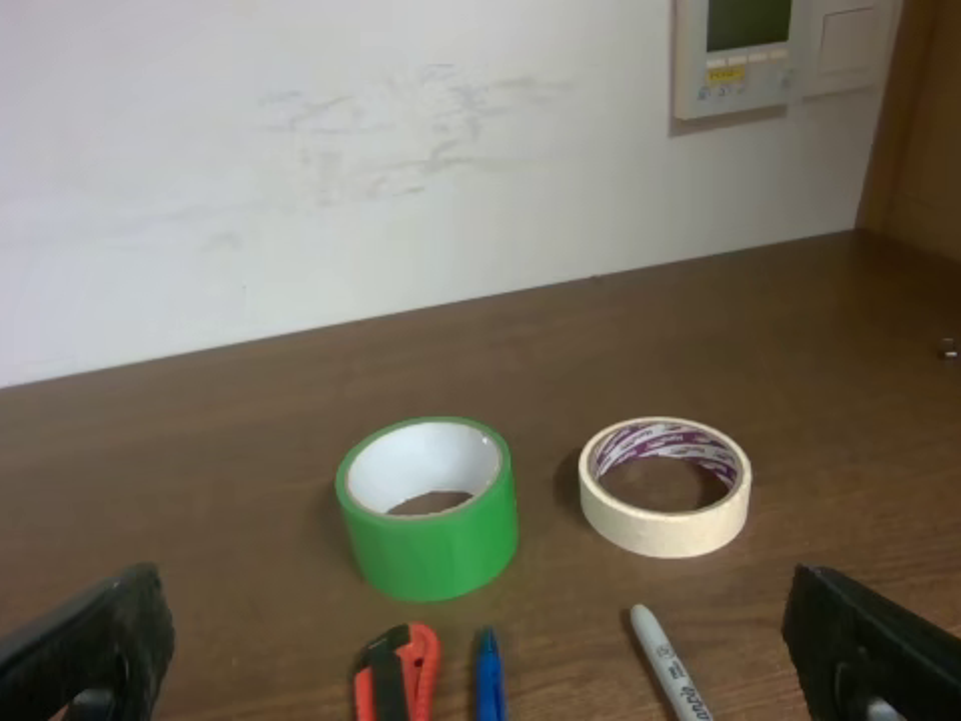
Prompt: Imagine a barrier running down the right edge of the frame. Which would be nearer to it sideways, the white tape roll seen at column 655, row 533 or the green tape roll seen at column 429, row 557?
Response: The white tape roll

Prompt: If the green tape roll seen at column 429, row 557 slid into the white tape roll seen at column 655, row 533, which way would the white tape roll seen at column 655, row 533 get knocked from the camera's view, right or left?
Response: Right

